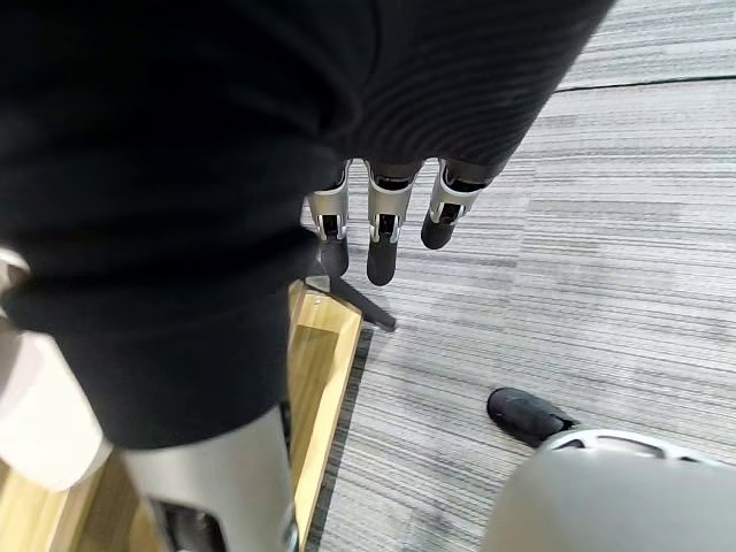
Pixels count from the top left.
> Does the spot at pixel (444,230) lie farther from the camera than the spot at pixel (519,21)?
Yes
> The spot at pixel (560,160) and the spot at pixel (713,457): which one is nearer to the camera?
The spot at pixel (713,457)
> Estimate the real-world distance between the spot at pixel (593,165) and the spot at pixel (519,21). I need it in cm.
~65.7 centimeters
> How far does the spot at pixel (608,253) lie from the point of view of this shot in cm?
~52.5 centimeters
> Distance of the spot at pixel (593,165) from the lens in cm?
~56.6 centimeters
> Give the depth of the spot at pixel (390,373) relative to the camera. I need it in cm.
~60.6 centimeters
> Q: distance between the spot at pixel (560,160) and the spot at pixel (713,457) in cm?
~47.1 centimeters
